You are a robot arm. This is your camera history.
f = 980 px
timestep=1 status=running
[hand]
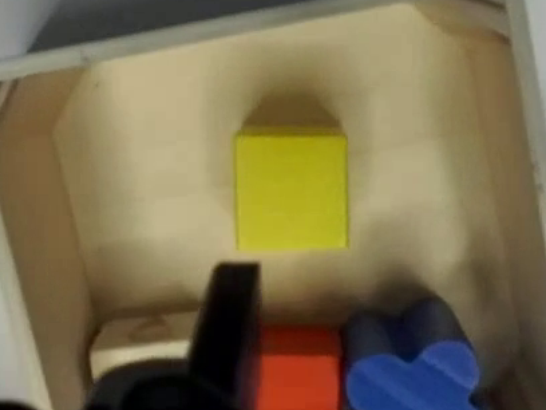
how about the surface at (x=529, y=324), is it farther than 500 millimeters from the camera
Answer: Nope.
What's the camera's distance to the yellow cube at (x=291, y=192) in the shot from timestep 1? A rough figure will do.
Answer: Approximately 259 millimeters.
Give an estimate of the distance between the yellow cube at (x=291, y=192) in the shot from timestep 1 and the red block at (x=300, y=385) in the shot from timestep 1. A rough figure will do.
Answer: Approximately 53 millimeters.
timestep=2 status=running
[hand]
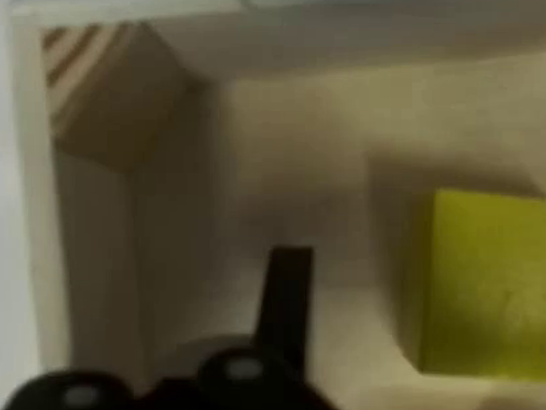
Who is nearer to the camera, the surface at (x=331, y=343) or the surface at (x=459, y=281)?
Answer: The surface at (x=459, y=281).
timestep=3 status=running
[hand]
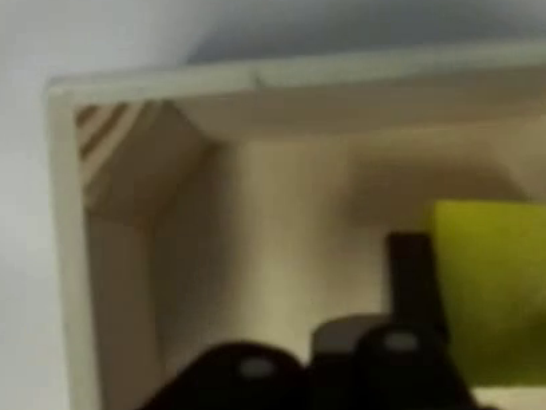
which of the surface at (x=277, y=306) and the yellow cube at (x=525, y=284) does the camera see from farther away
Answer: The surface at (x=277, y=306).
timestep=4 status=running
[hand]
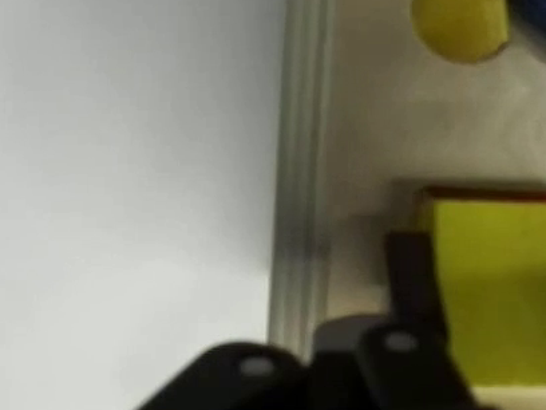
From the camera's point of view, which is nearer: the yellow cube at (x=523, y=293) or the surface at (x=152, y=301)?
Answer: The yellow cube at (x=523, y=293).
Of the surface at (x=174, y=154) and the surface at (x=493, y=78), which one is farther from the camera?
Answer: The surface at (x=174, y=154).
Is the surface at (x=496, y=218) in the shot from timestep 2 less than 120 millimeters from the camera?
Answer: Nope.
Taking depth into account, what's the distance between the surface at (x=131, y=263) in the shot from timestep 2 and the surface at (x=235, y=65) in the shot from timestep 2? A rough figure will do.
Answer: Approximately 42 millimeters.
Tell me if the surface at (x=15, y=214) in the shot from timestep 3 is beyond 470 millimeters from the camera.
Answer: Nope.
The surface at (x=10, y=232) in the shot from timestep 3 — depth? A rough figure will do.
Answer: Approximately 208 millimeters.
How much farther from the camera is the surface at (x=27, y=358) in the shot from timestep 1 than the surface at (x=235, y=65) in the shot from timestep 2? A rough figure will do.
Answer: 66 millimeters.
